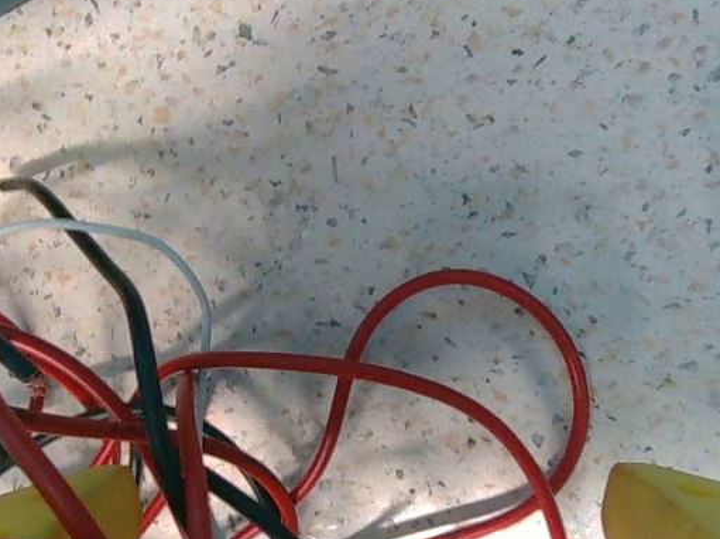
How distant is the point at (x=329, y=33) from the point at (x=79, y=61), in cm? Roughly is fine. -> 6 centimetres
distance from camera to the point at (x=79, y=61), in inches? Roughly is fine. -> 5 inches
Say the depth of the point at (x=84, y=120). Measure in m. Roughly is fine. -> 0.13 metres
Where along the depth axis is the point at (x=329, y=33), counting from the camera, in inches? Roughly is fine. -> 5 inches
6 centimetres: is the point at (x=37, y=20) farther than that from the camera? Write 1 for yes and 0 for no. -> 1
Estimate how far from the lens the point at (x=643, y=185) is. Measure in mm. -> 111 millimetres
